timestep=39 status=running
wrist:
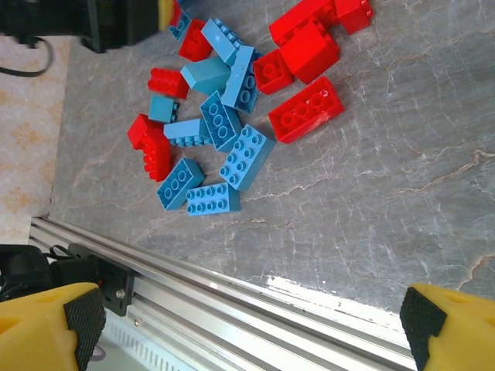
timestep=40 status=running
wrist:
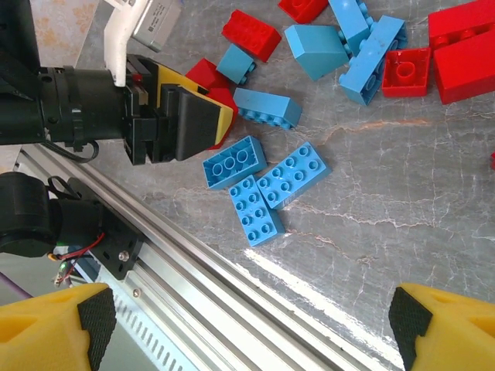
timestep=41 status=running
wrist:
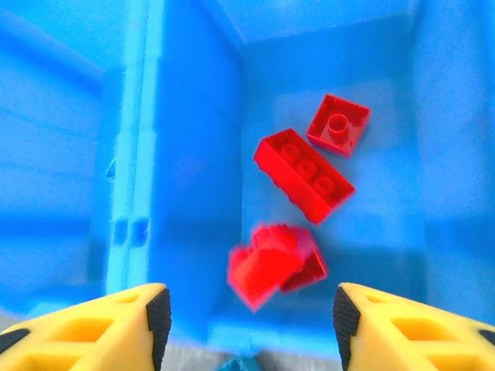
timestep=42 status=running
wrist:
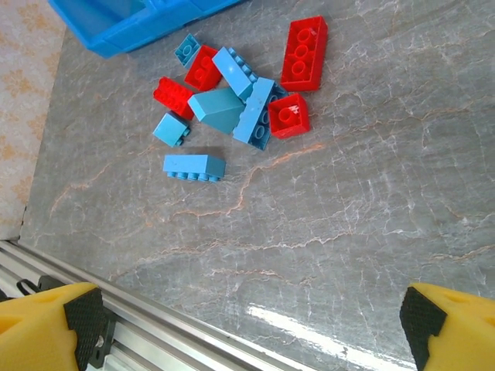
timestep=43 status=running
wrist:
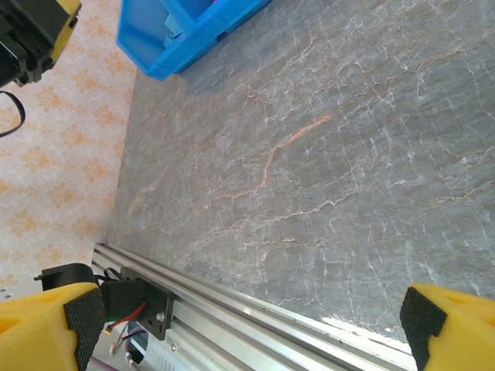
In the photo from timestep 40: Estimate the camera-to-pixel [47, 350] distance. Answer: Pixel [47, 350] sits about 2.5 inches away.
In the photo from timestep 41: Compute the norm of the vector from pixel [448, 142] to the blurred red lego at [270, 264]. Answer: I get 4.2 inches.
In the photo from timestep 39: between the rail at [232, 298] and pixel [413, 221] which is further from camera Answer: The more distant is the rail at [232, 298].
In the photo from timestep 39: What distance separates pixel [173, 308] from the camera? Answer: Around 15.3 inches.
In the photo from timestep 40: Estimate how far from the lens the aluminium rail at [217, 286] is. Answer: Close to 12.9 inches.
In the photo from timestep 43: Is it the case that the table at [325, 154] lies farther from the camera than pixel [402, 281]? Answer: Yep
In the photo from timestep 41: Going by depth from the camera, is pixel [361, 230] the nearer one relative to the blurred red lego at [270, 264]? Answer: Nope
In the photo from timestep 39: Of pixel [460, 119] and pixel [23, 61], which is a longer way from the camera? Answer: pixel [23, 61]
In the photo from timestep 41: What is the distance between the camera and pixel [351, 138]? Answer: Approximately 8.0 inches.
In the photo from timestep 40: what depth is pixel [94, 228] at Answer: Pixel [94, 228] sits about 15.9 inches away.
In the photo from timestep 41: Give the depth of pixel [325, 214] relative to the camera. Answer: Estimated at 7.3 inches.
